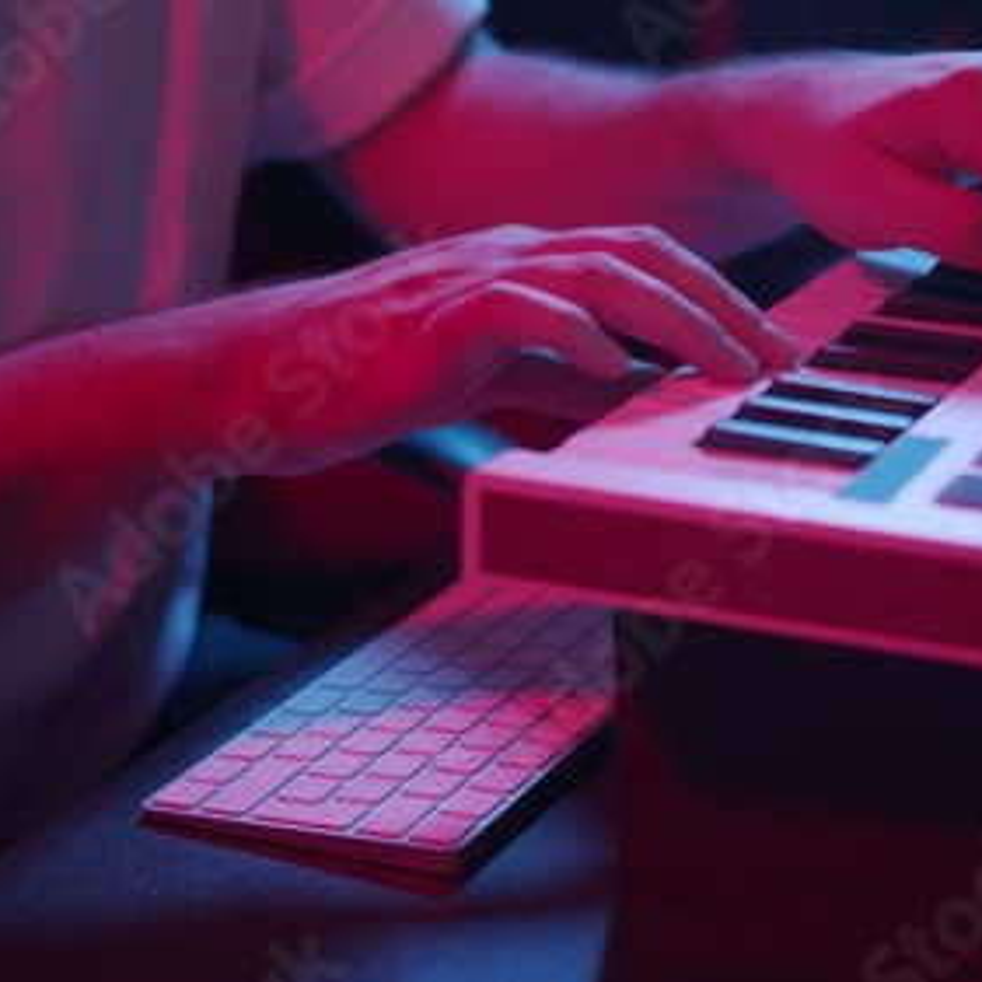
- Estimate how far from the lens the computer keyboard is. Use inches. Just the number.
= 42.5
